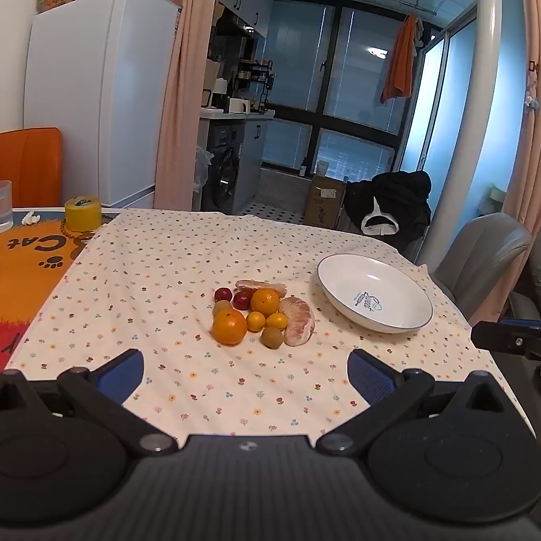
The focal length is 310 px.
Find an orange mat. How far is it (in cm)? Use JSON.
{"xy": [21, 267], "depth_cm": 42.6}
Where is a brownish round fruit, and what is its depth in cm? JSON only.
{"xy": [272, 337], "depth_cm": 37.0}
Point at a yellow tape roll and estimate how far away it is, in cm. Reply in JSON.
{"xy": [83, 213], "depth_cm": 54.2}
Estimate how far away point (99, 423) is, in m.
0.065
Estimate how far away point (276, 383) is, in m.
0.329
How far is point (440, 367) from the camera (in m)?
0.380
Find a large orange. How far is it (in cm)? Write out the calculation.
Pixel: (229, 327)
Opposite edges: (224, 345), (235, 310)
Span in the image = sqrt((235 - 224)^2 + (345 - 310)^2) = 37 px
True span: about 4.4 cm
Depth = focal length * true span / span in the image = 310 * 4.4 / 37 = 36.9 cm
